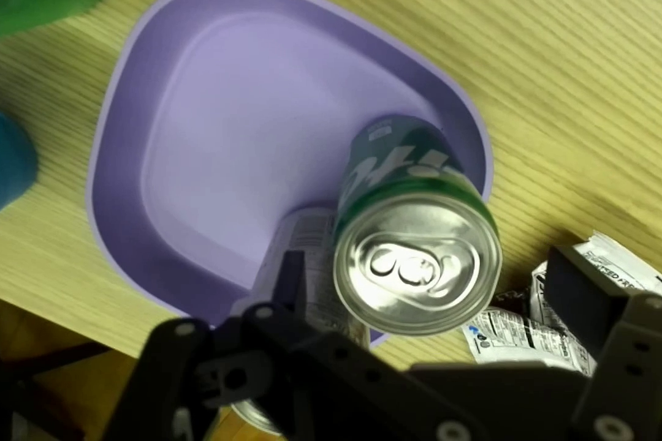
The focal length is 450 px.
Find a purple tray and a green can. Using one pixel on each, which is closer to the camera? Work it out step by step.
Purple tray: pixel (221, 122), depth ≈ 23.5 cm
Green can: pixel (398, 162), depth ≈ 15.5 cm
Comparison: 15.5 < 23.5
Answer: green can
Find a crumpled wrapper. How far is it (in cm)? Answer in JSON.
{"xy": [528, 343], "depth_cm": 23.6}
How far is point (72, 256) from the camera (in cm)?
27.9
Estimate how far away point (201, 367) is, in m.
0.099
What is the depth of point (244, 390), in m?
0.105
